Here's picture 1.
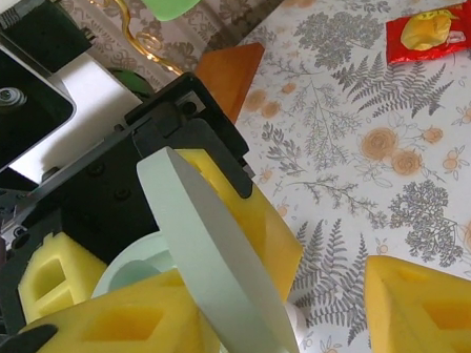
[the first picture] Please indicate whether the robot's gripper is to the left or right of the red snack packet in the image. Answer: left
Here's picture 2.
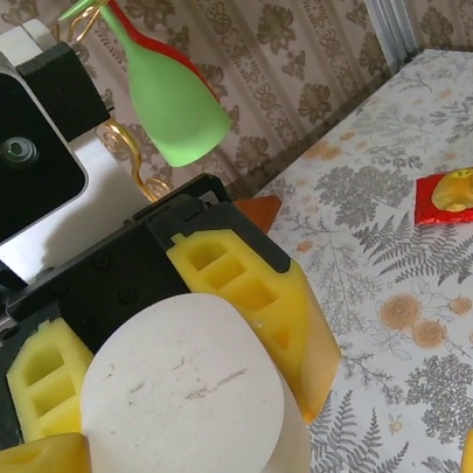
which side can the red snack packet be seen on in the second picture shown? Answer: right
